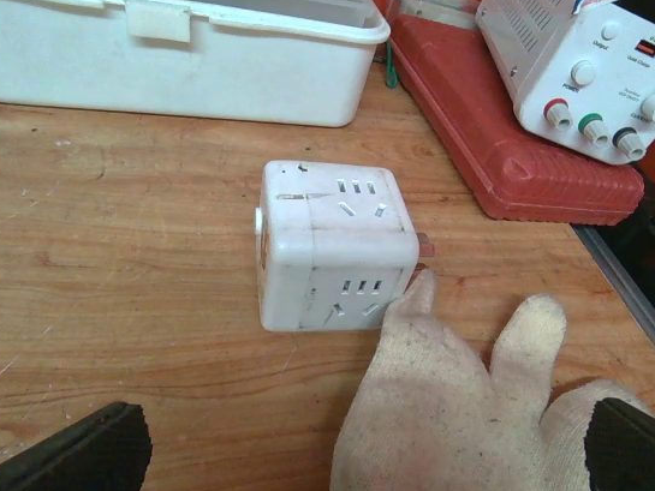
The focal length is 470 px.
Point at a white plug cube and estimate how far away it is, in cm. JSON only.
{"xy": [331, 246], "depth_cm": 17.1}
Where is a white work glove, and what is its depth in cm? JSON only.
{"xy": [463, 444], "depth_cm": 17.1}
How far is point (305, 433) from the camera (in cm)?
17.7
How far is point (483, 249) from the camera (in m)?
0.278
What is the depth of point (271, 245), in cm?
17.0
